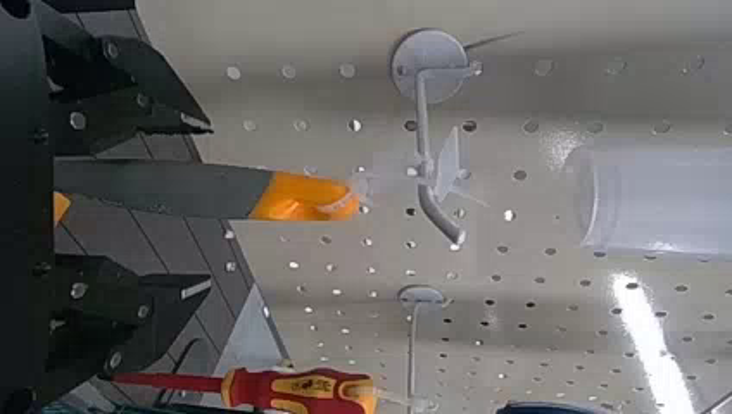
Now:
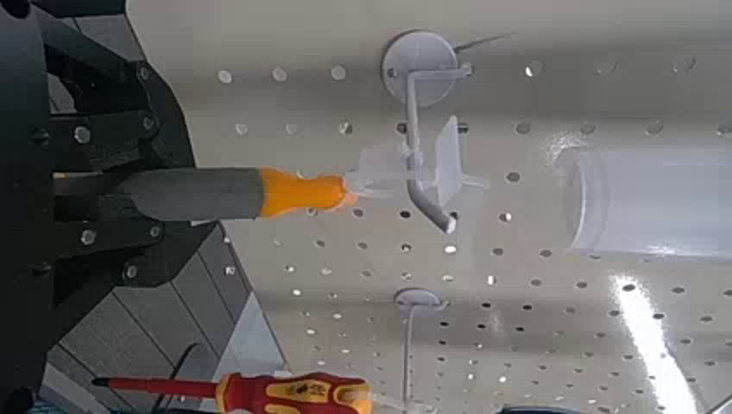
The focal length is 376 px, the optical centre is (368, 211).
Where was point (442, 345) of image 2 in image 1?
[445, 342]
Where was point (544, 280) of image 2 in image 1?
[548, 278]
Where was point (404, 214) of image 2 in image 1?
[410, 211]
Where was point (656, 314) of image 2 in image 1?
[658, 312]
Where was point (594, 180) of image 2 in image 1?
[608, 179]
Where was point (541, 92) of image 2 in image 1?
[550, 90]
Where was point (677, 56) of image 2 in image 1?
[686, 55]
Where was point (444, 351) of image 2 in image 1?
[446, 347]
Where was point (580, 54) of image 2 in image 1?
[590, 53]
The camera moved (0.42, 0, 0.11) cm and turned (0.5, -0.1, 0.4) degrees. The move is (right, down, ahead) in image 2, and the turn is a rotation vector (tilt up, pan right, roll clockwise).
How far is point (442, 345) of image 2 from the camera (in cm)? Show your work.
In image 1: (445, 342)
Lens distortion: small
Corrected for the turn = (445, 342) rotated by (-0.5, 0.1, -0.4) degrees = (447, 345)
Shift in x = 447 − 442 = 5 px, too small to triangulate
Estimated depth ≈ 32.0 cm
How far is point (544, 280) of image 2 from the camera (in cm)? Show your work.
In image 1: (548, 278)
Lens distortion: small
Corrected for the turn = (548, 278) rotated by (-0.5, 0.1, -0.4) degrees = (550, 280)
Shift in x = 550 − 544 = 6 px, too small to triangulate
Estimated depth ≈ 24.8 cm
